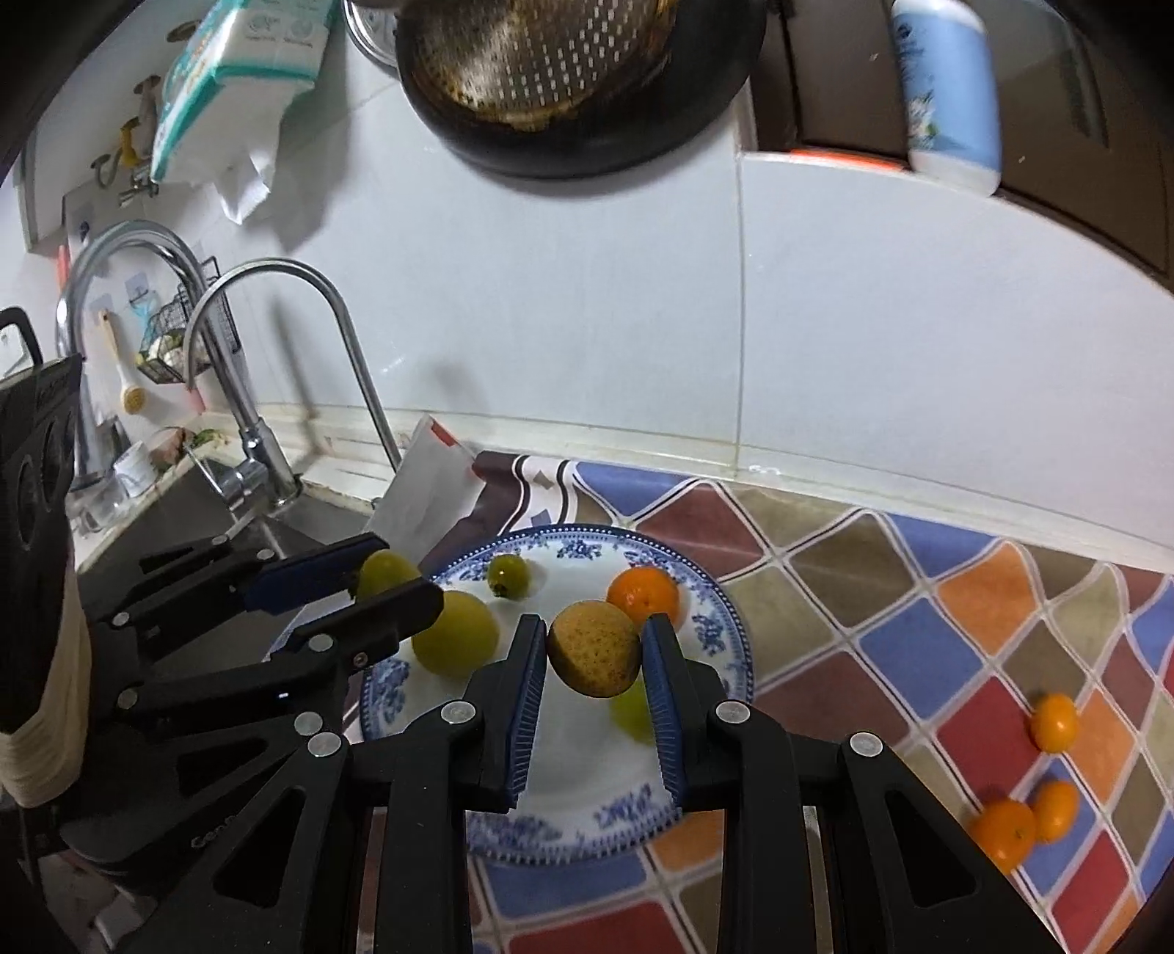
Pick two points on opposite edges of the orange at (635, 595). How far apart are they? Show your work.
Real size ≈ 4.0 cm
Edge pixels: (607, 595), (681, 595)
Size in pixels = 681 - 607 = 74 px
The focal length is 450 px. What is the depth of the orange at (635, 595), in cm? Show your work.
Depth = focal length × real size / size in pixels = 450 × 4.0 / 74 = 24.3 cm
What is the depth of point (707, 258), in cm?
22.1
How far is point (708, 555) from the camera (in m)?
0.29
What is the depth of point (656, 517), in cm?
30.5
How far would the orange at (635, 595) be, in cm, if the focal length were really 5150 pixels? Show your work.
Depth = focal length × real size / size in pixels = 5150 × 4.0 / 74 = 278.4 cm
